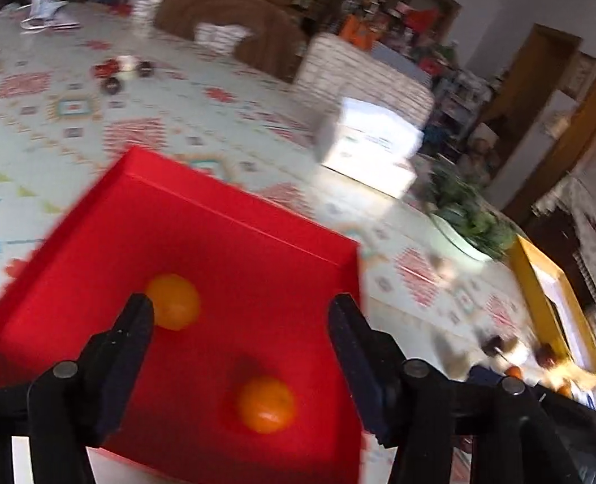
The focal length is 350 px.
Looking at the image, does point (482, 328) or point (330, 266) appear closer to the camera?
point (330, 266)

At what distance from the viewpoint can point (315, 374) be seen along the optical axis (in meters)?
0.251

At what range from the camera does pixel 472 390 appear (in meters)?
0.073

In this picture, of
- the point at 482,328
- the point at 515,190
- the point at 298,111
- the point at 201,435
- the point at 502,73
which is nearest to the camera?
the point at 201,435

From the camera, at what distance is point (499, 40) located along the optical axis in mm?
3469

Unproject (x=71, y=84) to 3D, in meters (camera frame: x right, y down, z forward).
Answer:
(-0.289, -0.203, 0.346)

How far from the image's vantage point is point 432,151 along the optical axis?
3.675 metres

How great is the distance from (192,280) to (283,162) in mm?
241

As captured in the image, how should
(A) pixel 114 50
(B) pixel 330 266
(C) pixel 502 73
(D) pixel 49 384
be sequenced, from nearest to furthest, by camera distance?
(D) pixel 49 384 < (B) pixel 330 266 < (A) pixel 114 50 < (C) pixel 502 73

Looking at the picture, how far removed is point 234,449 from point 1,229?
228mm

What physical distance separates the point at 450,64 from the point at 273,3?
2386 millimetres

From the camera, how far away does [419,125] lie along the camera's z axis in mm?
989

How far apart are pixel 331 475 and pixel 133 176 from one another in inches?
11.68

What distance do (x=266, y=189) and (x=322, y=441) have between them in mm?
266

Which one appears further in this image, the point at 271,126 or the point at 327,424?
the point at 271,126

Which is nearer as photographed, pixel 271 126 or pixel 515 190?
pixel 271 126

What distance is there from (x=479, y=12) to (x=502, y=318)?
16.470ft

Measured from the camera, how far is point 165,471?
132 millimetres

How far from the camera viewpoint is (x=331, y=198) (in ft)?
1.450

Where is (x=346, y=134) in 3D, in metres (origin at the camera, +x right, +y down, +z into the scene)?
(0.070, -0.146, 0.463)

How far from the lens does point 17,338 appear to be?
0.501ft

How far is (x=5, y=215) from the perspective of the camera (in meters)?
0.198

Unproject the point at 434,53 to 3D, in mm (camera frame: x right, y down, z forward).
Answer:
(1227, -1539, 2484)
